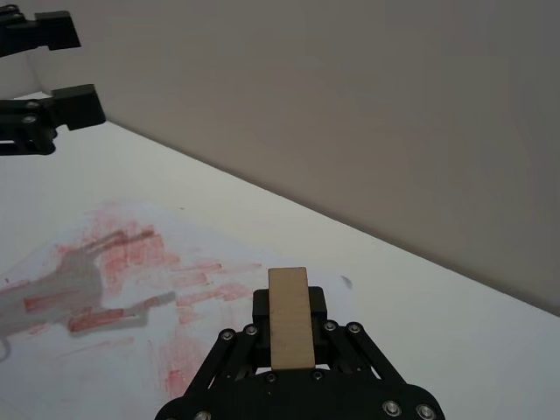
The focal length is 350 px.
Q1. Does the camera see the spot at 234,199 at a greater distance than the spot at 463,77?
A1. yep

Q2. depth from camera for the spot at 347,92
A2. Estimated at 0.308 m.

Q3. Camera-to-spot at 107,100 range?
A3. Roughly 0.515 m.

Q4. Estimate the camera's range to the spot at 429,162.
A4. Somewhere near 0.298 m.

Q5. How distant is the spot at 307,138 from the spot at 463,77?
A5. They're about 0.155 m apart.

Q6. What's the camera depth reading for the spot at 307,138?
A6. Roughly 0.360 m.

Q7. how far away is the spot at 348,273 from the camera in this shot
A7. Depth: 0.314 m.

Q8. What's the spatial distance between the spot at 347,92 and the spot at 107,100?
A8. The distance is about 0.387 m.

